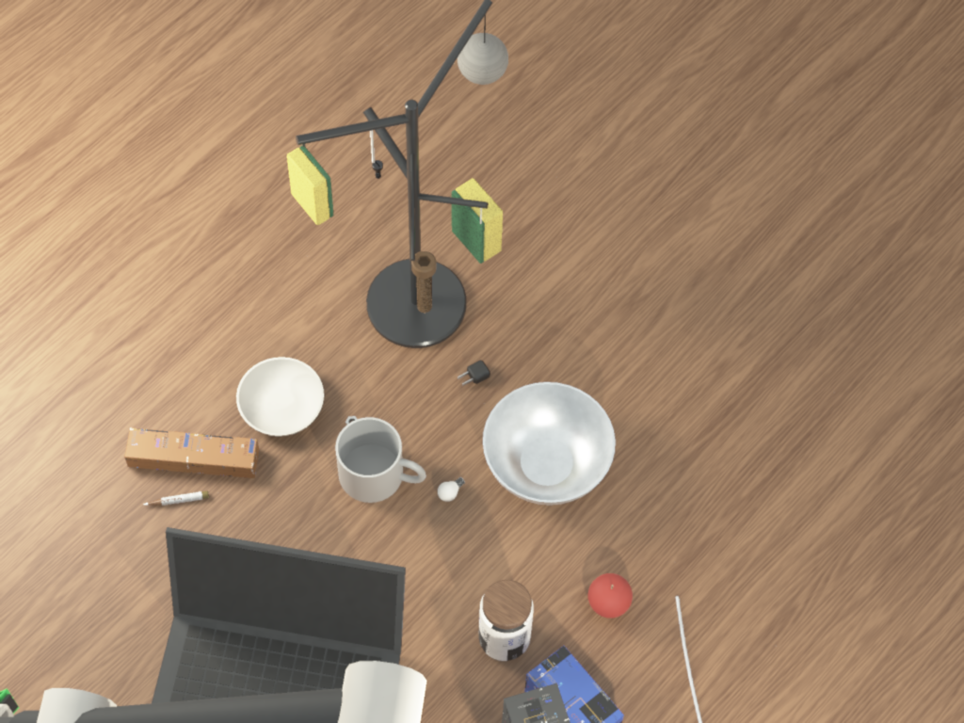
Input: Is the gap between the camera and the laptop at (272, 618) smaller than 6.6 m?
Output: yes
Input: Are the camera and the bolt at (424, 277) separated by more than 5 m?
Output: no
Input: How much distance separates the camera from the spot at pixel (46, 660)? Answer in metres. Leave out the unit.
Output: 2.70
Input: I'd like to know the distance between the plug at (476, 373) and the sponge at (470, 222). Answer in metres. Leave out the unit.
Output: 0.26
